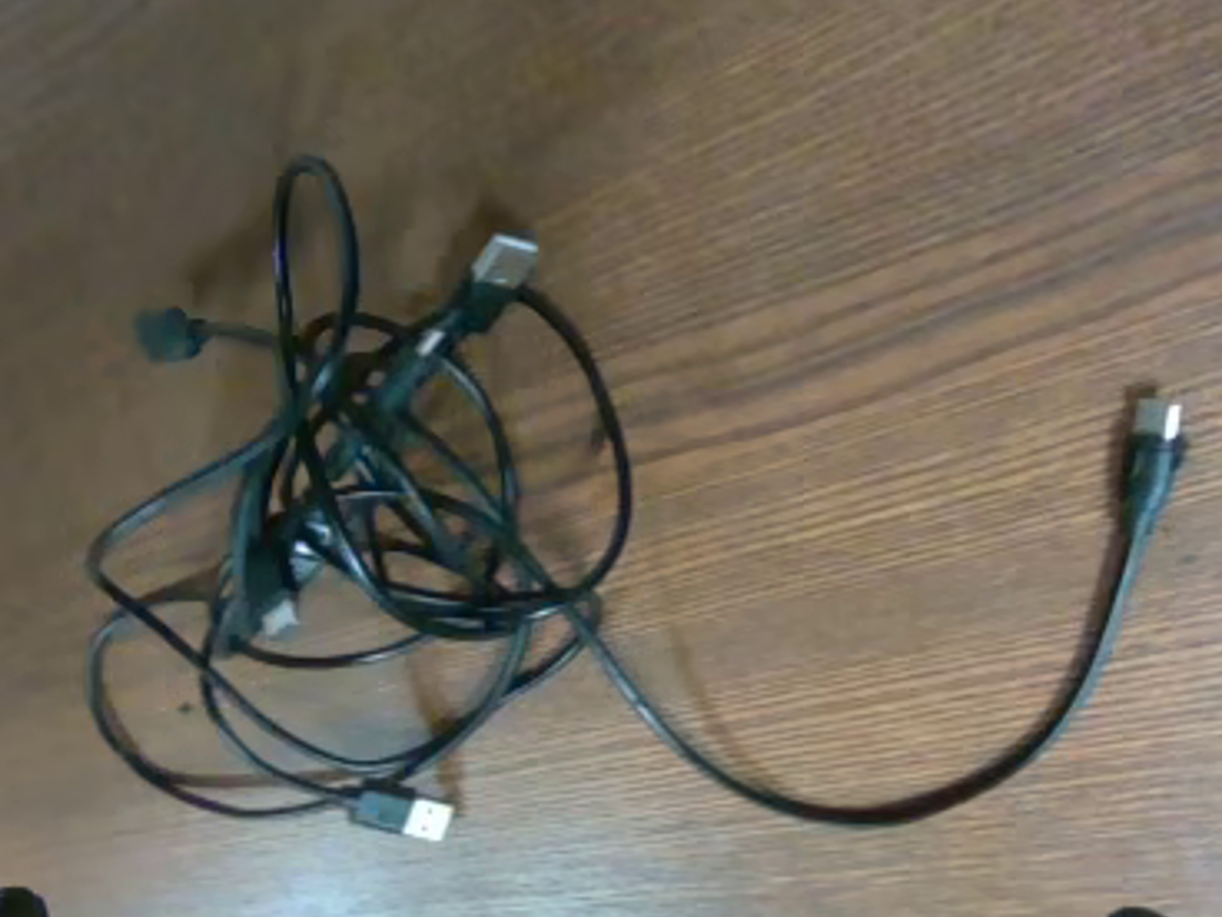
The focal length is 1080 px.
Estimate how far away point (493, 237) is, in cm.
28.1
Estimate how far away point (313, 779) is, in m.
0.361
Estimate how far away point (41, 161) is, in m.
0.343
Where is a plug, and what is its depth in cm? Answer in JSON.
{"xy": [386, 809], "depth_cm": 34.3}
